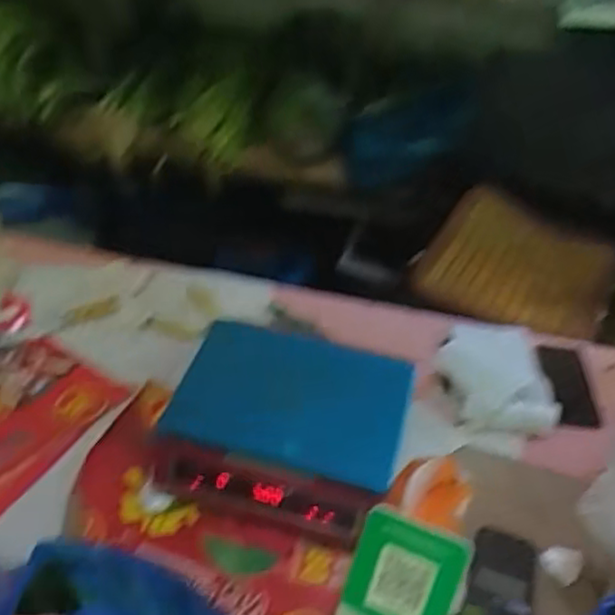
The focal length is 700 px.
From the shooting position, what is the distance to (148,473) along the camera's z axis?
35.49 inches

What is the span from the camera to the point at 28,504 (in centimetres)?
89.8

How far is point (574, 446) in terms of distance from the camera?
103.8cm

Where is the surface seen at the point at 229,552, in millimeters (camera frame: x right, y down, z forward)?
(-94, 297, 846)

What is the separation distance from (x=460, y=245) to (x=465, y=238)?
40 mm

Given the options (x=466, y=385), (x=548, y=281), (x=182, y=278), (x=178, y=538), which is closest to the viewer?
(x=178, y=538)

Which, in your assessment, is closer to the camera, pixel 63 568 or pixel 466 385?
pixel 63 568

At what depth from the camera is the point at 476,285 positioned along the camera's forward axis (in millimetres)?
1703

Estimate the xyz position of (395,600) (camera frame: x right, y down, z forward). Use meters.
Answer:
(0.095, 0.316, 0.756)

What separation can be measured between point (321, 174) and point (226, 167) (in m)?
0.264

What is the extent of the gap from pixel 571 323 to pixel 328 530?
94.1cm

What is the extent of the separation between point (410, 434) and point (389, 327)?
224 millimetres

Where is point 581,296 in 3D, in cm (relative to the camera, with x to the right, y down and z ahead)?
(61.4, -2.4, 158.2)

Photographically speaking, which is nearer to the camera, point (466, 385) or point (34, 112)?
point (466, 385)

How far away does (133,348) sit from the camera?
1.117m

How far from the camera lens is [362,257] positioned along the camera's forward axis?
215.3 cm

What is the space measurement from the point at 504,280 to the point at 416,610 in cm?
106.9

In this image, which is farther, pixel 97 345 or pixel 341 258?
pixel 341 258

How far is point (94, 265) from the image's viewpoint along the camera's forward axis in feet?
3.995

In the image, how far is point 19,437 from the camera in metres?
0.966

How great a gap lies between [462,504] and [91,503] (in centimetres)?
48.0

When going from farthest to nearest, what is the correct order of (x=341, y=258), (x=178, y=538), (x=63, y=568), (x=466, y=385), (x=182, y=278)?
(x=341, y=258) → (x=182, y=278) → (x=466, y=385) → (x=178, y=538) → (x=63, y=568)

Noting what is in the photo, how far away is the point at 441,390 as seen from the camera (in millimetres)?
1075
